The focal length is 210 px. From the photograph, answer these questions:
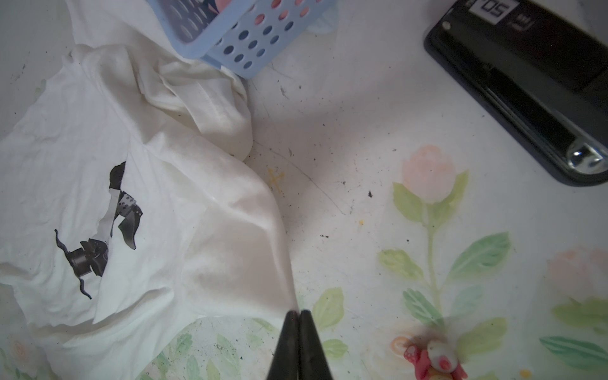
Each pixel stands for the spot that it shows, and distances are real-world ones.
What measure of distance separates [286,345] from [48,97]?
17.48 inches

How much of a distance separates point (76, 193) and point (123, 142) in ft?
0.411

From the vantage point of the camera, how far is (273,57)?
193 mm

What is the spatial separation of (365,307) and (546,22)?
22.8cm

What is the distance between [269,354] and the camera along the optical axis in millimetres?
263

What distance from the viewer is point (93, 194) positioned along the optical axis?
0.300 metres

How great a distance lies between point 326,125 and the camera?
7.82 inches

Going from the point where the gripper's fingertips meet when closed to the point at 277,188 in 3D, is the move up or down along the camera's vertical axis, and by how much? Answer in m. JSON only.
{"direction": "up", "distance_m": 0.062}

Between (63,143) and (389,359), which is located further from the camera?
(63,143)

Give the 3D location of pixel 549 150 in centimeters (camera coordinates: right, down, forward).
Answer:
(18.0, -3.4, 15.2)

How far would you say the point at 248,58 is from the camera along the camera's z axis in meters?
0.173

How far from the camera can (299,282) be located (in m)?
0.234

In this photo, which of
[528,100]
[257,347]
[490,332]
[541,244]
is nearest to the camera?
[528,100]

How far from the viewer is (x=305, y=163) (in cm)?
21.0

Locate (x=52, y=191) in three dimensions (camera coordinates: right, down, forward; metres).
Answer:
(-0.375, -0.016, 0.325)

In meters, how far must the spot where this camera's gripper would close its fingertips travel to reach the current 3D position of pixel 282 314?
0.056

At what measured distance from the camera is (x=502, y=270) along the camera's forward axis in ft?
0.588

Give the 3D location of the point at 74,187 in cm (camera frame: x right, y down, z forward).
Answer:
(-32.4, -2.0, 30.9)

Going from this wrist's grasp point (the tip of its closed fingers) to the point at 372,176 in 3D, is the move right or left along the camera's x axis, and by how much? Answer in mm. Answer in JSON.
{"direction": "right", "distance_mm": 70}

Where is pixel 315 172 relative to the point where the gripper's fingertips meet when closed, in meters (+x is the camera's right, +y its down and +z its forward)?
(0.018, -0.076, 0.114)

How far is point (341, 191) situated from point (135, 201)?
253 mm

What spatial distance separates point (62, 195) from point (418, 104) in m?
0.480

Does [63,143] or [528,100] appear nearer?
[528,100]

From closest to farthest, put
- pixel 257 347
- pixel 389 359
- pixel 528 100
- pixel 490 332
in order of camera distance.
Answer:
pixel 528 100, pixel 490 332, pixel 389 359, pixel 257 347

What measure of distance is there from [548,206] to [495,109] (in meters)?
0.082

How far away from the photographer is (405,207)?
19.2 centimetres

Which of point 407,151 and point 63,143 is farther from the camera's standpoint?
point 63,143
